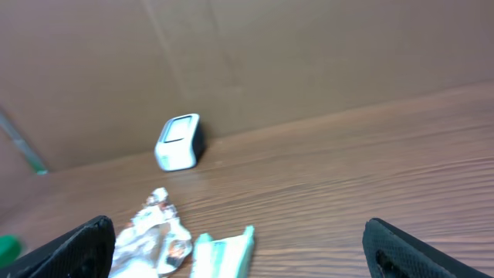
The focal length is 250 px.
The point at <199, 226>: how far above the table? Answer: Approx. 0 inches
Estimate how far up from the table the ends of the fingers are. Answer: Approx. 7 inches
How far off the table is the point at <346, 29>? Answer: Approx. 7 inches
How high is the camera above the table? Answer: Approx. 10 inches
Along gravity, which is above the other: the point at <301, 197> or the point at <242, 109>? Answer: The point at <242, 109>
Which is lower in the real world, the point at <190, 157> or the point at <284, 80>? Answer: The point at <190, 157>
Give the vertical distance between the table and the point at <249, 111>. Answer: Approx. 2 inches
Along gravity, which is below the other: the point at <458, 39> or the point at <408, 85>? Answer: The point at <408, 85>
